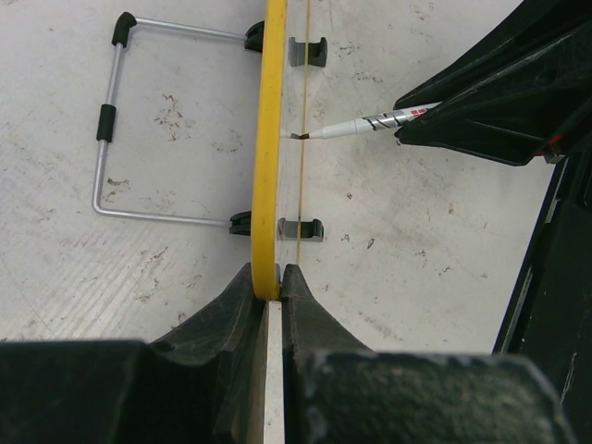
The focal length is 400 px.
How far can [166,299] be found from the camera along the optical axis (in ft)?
0.920

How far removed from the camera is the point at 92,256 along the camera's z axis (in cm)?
26.9

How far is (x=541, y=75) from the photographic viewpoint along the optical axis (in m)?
0.202

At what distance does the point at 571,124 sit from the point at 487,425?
250mm

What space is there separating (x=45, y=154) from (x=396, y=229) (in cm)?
28.1

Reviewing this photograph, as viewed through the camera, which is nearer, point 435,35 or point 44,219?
point 44,219

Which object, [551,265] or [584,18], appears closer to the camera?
[584,18]

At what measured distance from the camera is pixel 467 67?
9.02 inches

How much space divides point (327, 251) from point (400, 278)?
2.86 inches

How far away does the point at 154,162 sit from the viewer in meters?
0.296

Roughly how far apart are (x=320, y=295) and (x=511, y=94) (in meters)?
0.192

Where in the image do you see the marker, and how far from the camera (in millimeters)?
(364, 123), 246 millimeters

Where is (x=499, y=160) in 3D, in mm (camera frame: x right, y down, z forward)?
(127, -38, 251)

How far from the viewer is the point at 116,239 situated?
0.907 ft

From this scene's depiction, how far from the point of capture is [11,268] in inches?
9.88

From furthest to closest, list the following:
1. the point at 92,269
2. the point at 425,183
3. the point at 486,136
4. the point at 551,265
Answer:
the point at 551,265 → the point at 425,183 → the point at 92,269 → the point at 486,136

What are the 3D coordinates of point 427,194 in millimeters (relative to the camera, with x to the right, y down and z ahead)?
(123, -25, 378)

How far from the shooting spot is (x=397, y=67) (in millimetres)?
395
